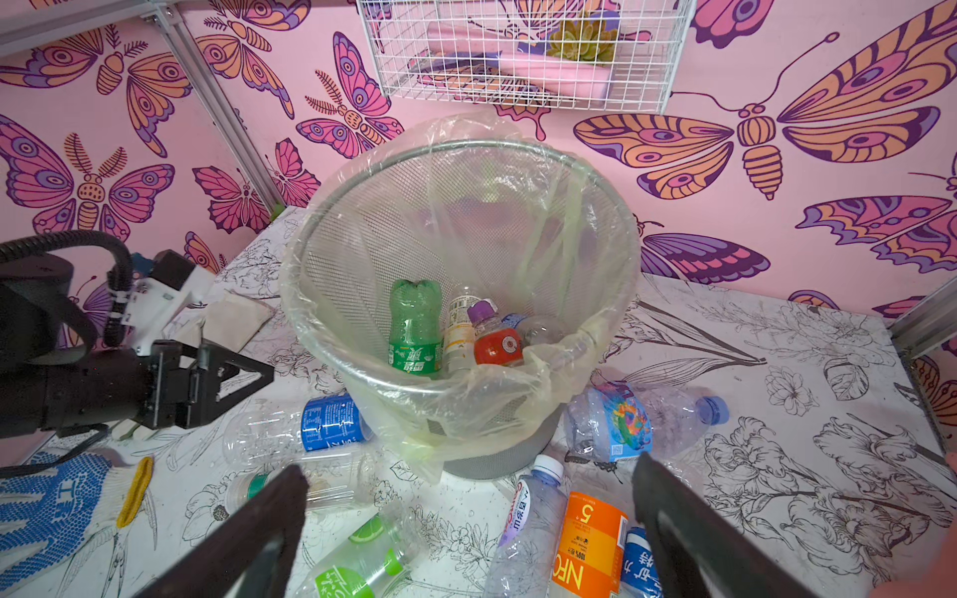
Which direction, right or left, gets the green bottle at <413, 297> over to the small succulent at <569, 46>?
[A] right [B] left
[A]
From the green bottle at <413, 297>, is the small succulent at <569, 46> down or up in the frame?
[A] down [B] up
[B]
